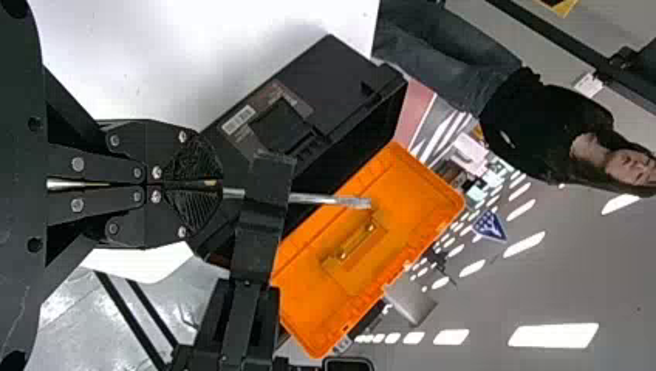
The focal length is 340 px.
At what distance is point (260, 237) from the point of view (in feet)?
0.68

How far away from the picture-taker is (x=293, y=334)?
0.52m

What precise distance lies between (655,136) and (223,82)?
8.327ft

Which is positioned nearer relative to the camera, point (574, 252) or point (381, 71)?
point (381, 71)

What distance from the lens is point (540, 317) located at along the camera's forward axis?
3653 mm

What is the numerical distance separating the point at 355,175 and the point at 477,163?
877.0cm

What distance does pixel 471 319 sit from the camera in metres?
4.93

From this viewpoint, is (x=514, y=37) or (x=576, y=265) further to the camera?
(x=576, y=265)

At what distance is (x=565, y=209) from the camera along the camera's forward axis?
5085 millimetres

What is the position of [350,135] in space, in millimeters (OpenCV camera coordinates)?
(40, -88, 608)

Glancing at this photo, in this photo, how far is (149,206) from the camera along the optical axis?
0.14 m

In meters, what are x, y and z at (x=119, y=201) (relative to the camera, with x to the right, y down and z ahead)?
(-0.077, 0.007, 0.123)

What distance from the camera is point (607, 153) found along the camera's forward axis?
1303 mm

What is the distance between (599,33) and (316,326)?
2.32 m

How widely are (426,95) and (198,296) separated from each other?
3.27m

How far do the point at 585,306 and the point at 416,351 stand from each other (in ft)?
9.82

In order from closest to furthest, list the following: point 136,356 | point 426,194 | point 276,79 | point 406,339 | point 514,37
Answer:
point 276,79
point 426,194
point 514,37
point 136,356
point 406,339

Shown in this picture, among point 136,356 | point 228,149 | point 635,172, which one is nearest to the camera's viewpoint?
point 228,149

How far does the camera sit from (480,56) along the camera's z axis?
1.57m

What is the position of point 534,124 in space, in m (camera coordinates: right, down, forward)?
(0.893, -0.259, 1.442)

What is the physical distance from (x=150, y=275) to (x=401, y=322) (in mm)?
7151

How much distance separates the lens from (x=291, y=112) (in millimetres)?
442

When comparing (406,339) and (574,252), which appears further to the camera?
(406,339)
